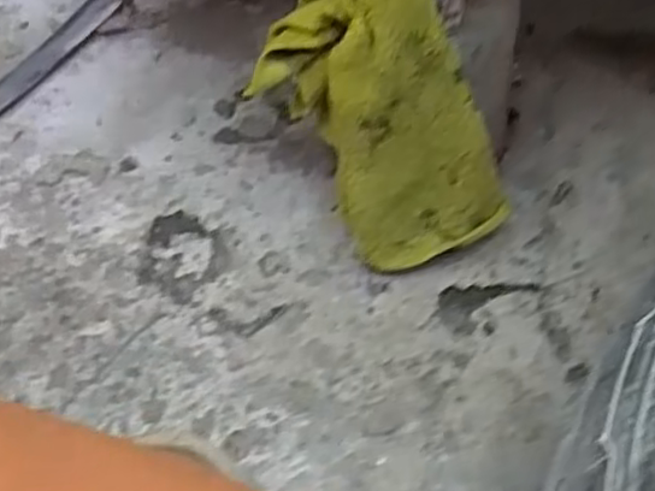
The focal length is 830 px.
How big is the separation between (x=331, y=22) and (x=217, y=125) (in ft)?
0.898

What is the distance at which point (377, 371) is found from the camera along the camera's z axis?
642 millimetres

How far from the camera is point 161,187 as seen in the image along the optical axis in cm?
76.1

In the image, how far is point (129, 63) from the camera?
87.5 cm

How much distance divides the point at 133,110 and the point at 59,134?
0.074 meters

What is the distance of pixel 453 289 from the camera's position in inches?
27.04

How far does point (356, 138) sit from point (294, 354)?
0.602ft

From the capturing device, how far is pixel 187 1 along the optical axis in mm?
904

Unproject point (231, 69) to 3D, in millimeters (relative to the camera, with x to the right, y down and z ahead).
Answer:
(-97, -179, 844)

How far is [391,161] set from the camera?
0.592 meters

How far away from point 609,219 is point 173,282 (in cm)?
37.5

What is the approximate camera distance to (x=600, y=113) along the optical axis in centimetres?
78.0

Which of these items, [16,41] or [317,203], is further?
[16,41]

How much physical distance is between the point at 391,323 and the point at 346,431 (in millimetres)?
98

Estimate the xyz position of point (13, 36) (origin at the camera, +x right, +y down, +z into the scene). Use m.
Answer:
(-0.337, -0.224, 0.892)

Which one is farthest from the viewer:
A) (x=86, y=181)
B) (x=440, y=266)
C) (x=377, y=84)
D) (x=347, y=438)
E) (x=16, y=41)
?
(x=16, y=41)

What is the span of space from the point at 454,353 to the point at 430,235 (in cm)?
9.4

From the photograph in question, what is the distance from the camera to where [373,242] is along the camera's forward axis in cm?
65.7

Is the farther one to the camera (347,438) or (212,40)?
(212,40)

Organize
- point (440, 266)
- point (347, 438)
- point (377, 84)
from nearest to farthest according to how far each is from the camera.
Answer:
point (377, 84)
point (347, 438)
point (440, 266)

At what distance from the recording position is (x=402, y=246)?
2.179 ft

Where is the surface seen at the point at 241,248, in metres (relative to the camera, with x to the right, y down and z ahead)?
(-0.074, 0.003, 0.714)

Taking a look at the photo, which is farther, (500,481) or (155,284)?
(155,284)
